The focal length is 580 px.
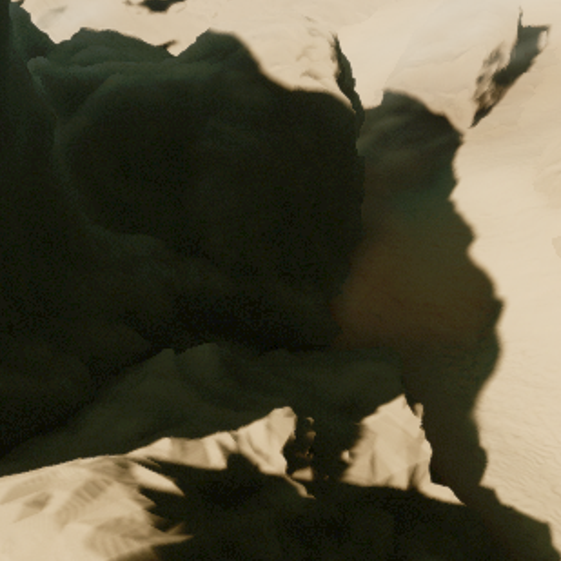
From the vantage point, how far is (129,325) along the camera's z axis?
2139 centimetres

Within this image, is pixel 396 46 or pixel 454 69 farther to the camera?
pixel 396 46

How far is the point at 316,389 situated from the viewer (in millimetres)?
18871

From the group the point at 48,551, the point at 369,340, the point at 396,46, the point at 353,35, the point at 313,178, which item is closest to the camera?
the point at 48,551

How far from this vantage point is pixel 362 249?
29070mm

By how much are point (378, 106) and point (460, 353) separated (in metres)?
26.5

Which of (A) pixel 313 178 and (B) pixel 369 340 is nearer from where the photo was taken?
(B) pixel 369 340

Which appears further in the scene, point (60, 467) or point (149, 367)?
point (149, 367)

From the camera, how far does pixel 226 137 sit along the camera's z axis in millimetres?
27211

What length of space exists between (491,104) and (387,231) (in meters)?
14.8

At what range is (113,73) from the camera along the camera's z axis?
3076 cm

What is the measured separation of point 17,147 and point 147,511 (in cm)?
1534

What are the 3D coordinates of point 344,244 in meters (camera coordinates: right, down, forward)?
(3.08, -1.67, 28.98)

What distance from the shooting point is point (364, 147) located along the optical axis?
42.3 metres

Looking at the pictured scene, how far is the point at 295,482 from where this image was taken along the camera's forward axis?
13489 mm

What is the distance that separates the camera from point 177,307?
81.7 ft

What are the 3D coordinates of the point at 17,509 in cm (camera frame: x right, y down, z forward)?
(-435, 379, 914)

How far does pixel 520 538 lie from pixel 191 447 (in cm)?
1041

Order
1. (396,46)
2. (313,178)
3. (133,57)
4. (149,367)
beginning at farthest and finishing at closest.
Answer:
(396,46) > (133,57) > (313,178) > (149,367)

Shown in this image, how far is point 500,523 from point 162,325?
1365 centimetres

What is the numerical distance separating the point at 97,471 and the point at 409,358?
54.5ft

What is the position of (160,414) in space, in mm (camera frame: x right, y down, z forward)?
(-3215, 3626, 15151)

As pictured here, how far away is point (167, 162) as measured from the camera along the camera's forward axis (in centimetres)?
2903
